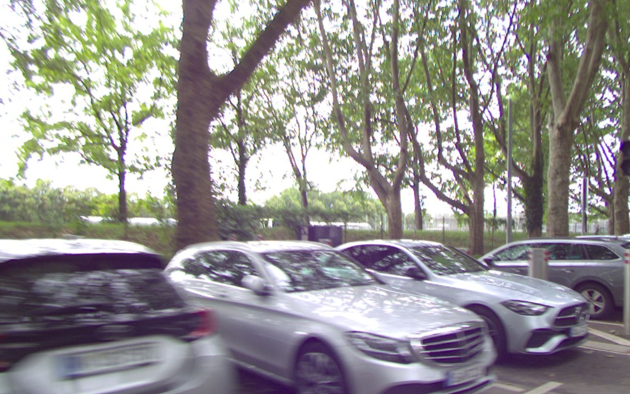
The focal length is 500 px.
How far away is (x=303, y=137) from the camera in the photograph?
111 ft

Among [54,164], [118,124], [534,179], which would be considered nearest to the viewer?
[118,124]

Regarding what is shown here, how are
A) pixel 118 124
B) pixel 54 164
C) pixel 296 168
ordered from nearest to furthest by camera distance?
pixel 118 124
pixel 54 164
pixel 296 168

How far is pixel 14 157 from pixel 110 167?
5.39 metres

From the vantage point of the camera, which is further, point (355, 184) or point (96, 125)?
point (355, 184)

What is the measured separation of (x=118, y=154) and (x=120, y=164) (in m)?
3.23

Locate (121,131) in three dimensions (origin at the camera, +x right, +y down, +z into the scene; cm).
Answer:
(-1019, -328, 2609)

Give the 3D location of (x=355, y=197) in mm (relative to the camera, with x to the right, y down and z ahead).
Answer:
(3697, 119, 45318)

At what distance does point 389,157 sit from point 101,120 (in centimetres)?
2686

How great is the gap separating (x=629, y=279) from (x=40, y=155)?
23842 mm

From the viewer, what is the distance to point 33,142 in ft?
75.1

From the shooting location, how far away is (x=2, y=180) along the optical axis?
943 inches

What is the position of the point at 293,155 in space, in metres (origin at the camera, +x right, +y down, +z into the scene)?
(-1.58, -2.77, 35.27)

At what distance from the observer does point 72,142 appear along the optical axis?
2219cm

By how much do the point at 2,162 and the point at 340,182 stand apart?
2958cm

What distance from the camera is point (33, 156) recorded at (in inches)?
1015

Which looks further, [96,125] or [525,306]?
[96,125]

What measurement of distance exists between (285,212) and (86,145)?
10.3 meters

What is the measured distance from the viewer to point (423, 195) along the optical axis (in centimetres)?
4773

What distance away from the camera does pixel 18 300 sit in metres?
3.57

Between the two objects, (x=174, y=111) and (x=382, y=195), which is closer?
(x=174, y=111)

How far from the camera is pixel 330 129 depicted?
3107 centimetres

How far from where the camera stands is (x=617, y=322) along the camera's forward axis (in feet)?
27.8
